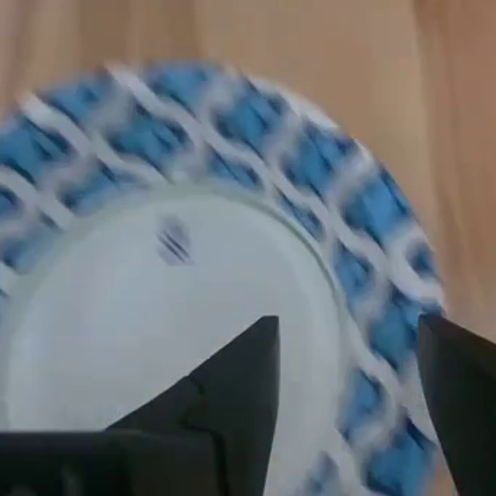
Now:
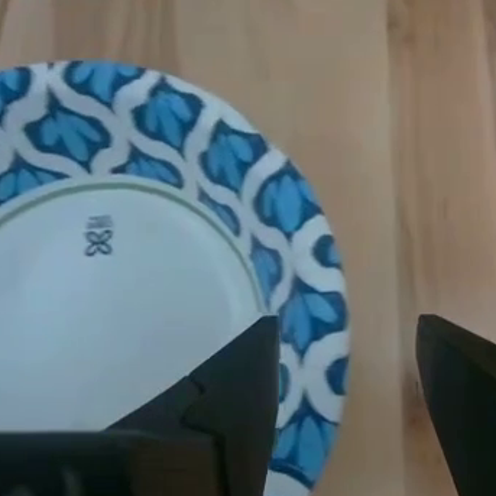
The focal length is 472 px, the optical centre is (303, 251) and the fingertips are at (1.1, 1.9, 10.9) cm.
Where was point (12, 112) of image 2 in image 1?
[94, 117]
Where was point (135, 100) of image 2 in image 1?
[216, 101]
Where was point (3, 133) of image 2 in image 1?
[84, 138]
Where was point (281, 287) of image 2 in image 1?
[366, 289]
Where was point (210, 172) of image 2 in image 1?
[293, 176]
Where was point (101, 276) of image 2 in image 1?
[179, 282]
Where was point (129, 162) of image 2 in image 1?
[208, 166]
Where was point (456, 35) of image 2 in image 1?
[488, 2]
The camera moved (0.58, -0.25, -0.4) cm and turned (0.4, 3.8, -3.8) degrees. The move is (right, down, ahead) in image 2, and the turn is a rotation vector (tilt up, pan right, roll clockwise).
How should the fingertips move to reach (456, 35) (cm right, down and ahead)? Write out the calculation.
Same point in image 1: (488, 2)
Lens distortion: small, but the point shifts too little to triangulate reliably
Depth by eye ≈ 20.8 cm
Right of the camera = (x - centre x) · depth / focal length = (456 - 303) · 20.8 / 472 = 6.7 cm
Down from the camera = (y - centre y) · depth / focal length = (35 - 251) · 20.8 / 472 = -9.5 cm
Offset = (right, down, depth) - fingertips = (6.7, -9.5, 20.8) - (1.1, 1.9, 10.9) = (5.6, -11.4, 9.9) cm
If I closed now, would that point be between the fingertips? no
